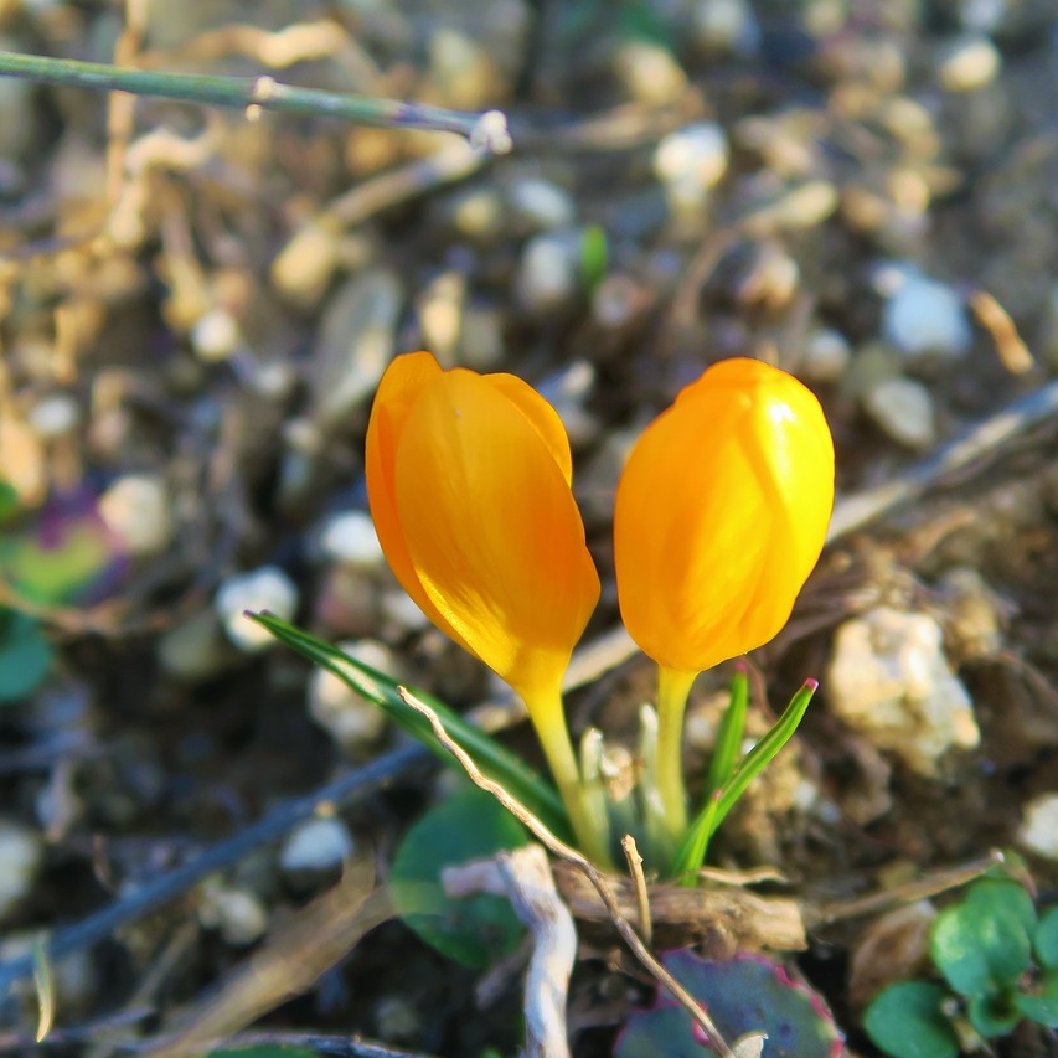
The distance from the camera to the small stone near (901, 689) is 0.176 m.
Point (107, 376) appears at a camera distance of 0.238 m.
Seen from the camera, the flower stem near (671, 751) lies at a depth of 0.162 m.
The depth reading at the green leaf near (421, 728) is 0.163 m.
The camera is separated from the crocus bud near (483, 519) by 0.141 m.
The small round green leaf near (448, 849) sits 0.179 m from the camera.
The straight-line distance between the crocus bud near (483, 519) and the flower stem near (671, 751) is 0.036 m.
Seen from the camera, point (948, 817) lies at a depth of 0.180 m.
